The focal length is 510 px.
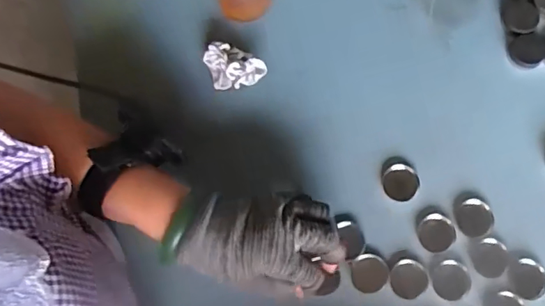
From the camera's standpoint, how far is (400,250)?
0.45 m

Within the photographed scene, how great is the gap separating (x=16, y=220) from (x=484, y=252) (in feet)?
1.19

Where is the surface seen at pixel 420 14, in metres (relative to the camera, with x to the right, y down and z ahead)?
(0.150, -0.139, 0.502)

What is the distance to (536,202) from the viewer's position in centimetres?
44.2

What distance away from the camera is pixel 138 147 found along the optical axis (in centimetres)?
42.8

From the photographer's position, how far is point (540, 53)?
1.563 ft

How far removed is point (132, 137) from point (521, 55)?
0.37m

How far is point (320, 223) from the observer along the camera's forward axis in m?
0.41

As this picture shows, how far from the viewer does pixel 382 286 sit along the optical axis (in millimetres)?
436

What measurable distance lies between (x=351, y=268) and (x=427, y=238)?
0.243 feet

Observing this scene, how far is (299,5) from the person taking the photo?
52.9cm

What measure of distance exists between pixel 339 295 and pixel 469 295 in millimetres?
114

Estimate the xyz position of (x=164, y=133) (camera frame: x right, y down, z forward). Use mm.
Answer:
(-89, -16, 438)

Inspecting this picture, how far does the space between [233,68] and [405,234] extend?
223 millimetres

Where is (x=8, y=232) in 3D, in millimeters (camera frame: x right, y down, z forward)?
(-137, 42, 279)

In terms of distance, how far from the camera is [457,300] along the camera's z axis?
429 mm

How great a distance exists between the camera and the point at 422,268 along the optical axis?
0.44 metres
